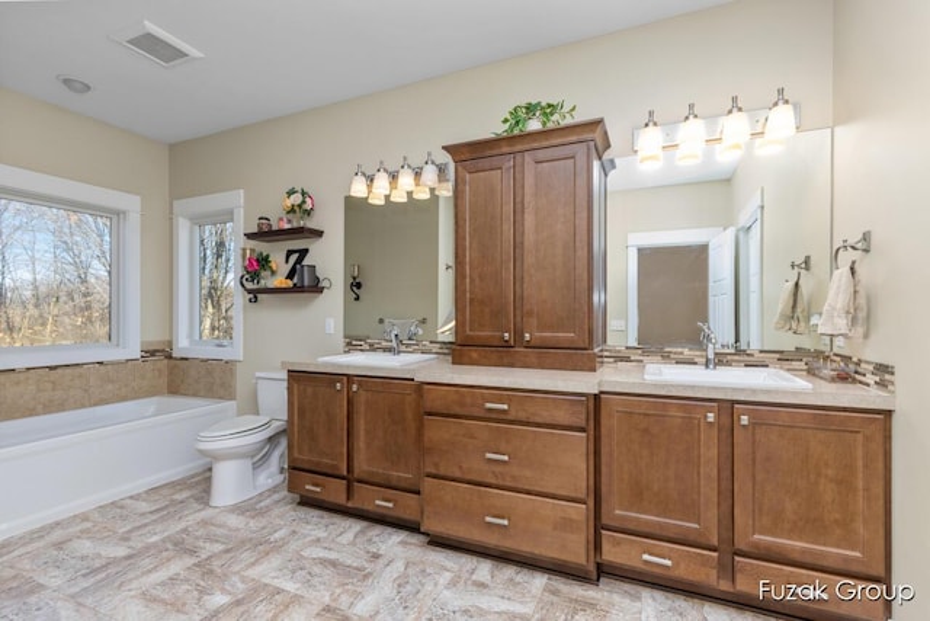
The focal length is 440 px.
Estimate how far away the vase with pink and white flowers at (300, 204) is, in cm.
320.7
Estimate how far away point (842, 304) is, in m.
1.68
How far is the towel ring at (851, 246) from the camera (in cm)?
170.5
